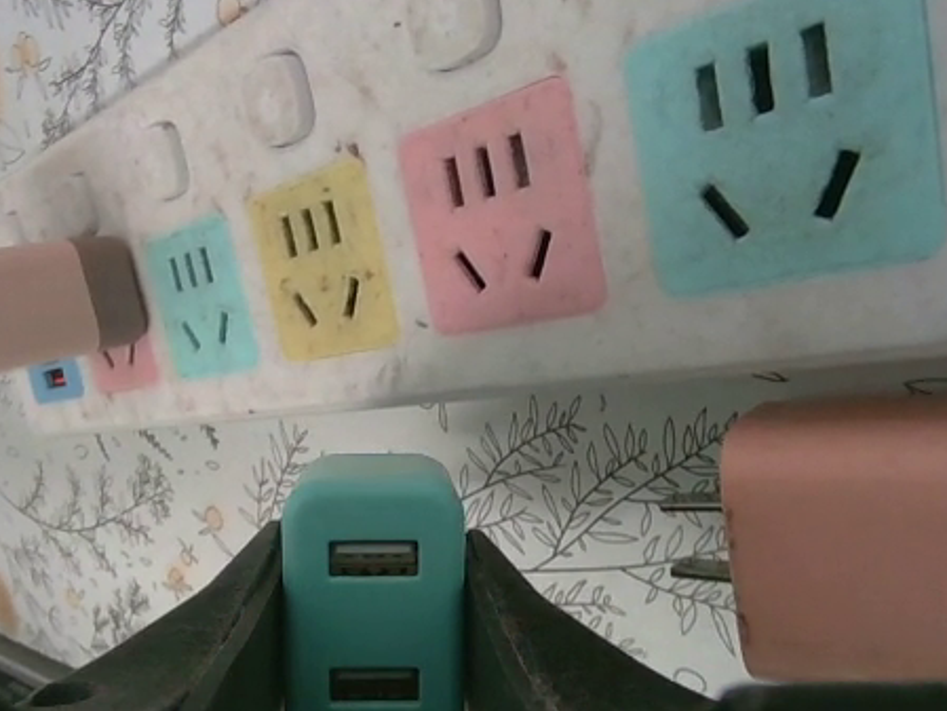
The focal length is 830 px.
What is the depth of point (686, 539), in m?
0.155
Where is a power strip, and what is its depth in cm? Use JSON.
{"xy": [553, 214], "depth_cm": 12.1}
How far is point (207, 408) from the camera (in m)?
0.197
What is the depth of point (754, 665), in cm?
12.3
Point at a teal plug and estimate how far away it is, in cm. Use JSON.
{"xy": [372, 657], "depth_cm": 11.7}
